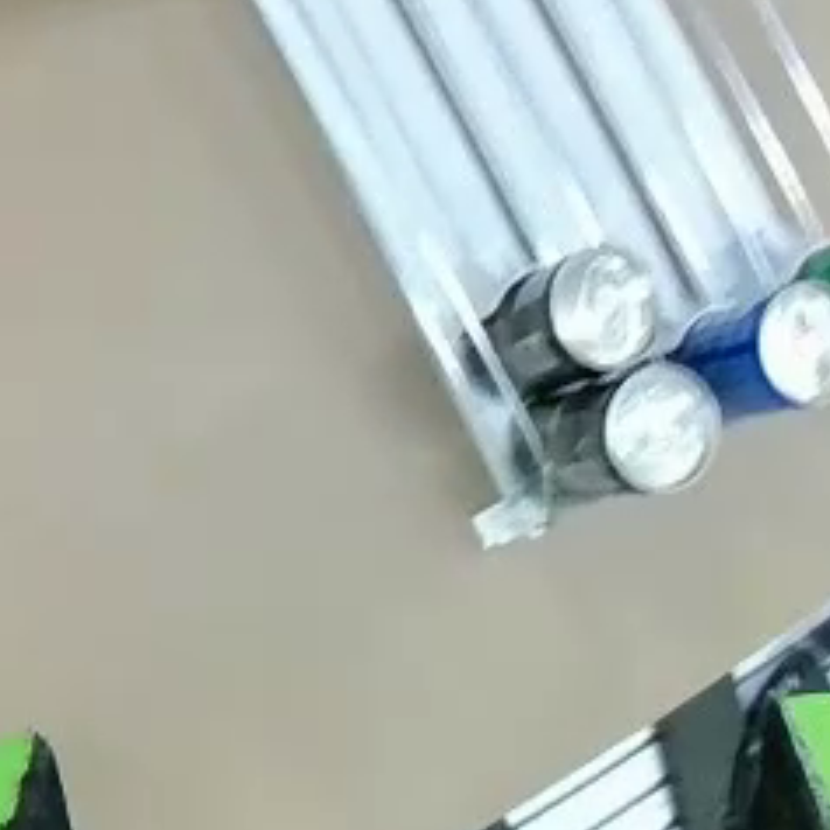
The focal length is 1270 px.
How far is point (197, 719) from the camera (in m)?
0.579
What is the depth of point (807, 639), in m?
0.812
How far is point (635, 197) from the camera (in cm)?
65.0
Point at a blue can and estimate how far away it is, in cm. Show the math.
Pixel: (775, 355)
Opposite edges: (753, 302), (793, 407)
Apparent size = √((793 − 753)² + (407 − 302)²) = 112 px
True size ≈ 4.7 cm
Distance from the camera = focal length × true size ÷ apparent size = 1270 × 4.7 ÷ 112 = 53.3 cm
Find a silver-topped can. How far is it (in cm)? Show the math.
Pixel: (579, 320)
Opposite edges: (498, 357), (655, 287)
Apparent size = √((655 − 498)² + (357 − 287)²) = 172 px
True size ≈ 7.5 cm
Distance from the camera = focal length × true size ÷ apparent size = 1270 × 7.5 ÷ 172 = 55.4 cm
